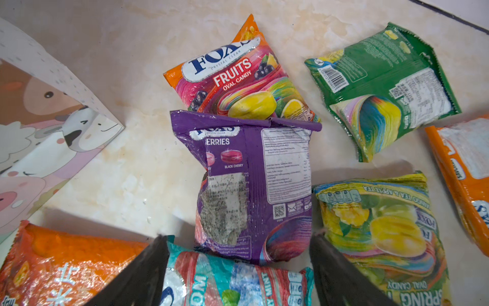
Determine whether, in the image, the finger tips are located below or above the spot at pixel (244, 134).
below
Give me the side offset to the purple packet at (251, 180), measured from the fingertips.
right: 1.0 centimetres
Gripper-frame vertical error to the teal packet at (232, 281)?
down: 6.7 centimetres
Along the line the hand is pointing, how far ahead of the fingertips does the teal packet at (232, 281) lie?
about 1.8 centimetres
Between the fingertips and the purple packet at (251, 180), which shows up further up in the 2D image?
the purple packet at (251, 180)
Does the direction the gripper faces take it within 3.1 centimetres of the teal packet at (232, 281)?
no
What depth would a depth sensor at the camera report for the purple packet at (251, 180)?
about 14.6 centimetres
